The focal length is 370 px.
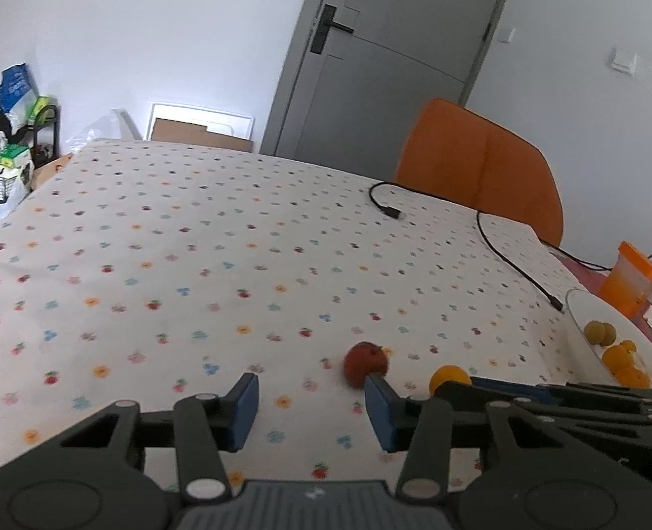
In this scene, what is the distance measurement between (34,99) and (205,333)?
171.9cm

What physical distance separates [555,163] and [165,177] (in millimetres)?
1270

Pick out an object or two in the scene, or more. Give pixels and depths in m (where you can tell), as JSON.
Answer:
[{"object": "black cable", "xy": [528, 277]}, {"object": "white plate", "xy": [580, 330]}, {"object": "grey door", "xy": [377, 63], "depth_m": 1.465}, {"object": "orange chair", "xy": [481, 167], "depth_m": 0.758}]

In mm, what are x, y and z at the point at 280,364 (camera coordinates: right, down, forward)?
(-24, 52, 188)

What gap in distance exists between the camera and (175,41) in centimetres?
126.2

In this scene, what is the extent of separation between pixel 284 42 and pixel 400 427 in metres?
1.628

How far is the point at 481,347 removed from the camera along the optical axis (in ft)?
0.836

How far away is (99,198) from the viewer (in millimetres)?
267

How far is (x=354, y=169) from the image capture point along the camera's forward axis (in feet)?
5.683

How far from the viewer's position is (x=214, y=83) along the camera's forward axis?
4.616 ft

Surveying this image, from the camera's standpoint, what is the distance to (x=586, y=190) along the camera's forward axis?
3.150 ft

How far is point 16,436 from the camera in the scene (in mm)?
100

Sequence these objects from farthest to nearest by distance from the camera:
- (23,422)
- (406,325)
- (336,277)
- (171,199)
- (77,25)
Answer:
(77,25)
(171,199)
(336,277)
(406,325)
(23,422)

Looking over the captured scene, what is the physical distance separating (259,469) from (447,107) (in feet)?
2.465

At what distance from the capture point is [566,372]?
0.269 meters

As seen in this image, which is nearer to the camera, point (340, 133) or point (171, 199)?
point (171, 199)

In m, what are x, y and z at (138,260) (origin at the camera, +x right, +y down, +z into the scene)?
(-0.122, -0.005, 0.219)

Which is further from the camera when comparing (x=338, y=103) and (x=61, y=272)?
(x=338, y=103)
